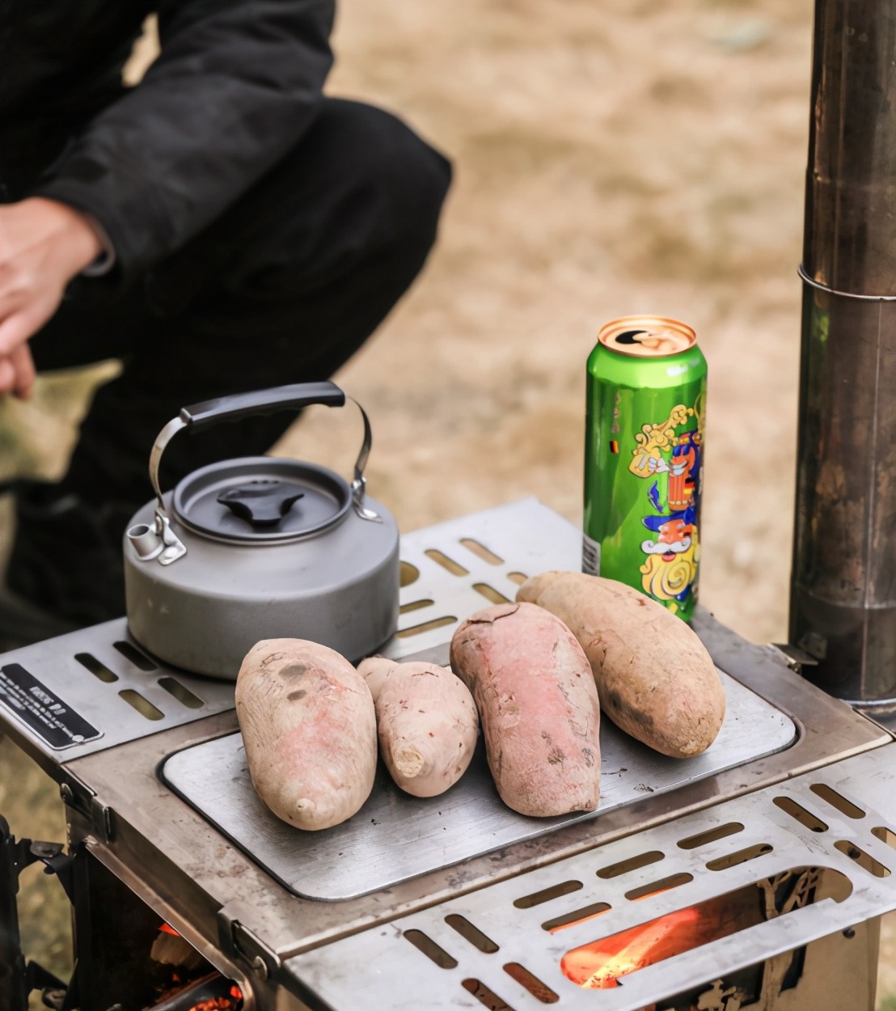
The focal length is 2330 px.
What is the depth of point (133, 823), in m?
1.123
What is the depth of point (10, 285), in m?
1.499
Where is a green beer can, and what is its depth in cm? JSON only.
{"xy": [645, 459], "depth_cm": 126.0}
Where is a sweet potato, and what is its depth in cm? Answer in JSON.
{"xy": [532, 707], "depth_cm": 112.6}
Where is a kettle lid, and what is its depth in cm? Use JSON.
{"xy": [261, 501], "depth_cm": 126.5}
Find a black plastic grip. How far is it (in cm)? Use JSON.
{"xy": [261, 403], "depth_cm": 124.9}
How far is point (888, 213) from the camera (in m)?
1.236
